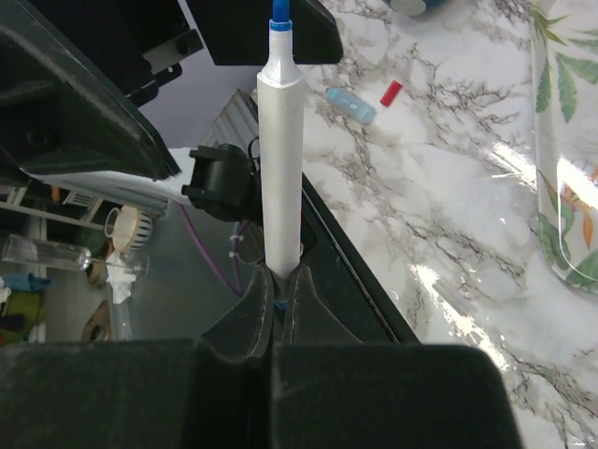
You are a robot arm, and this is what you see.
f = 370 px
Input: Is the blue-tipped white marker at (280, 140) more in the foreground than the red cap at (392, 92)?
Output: yes
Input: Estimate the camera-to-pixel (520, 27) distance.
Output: 14.6 in
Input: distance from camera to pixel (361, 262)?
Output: 17.1 in
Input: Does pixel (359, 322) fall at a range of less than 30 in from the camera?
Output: yes
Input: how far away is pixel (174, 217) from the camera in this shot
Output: 30.2 in
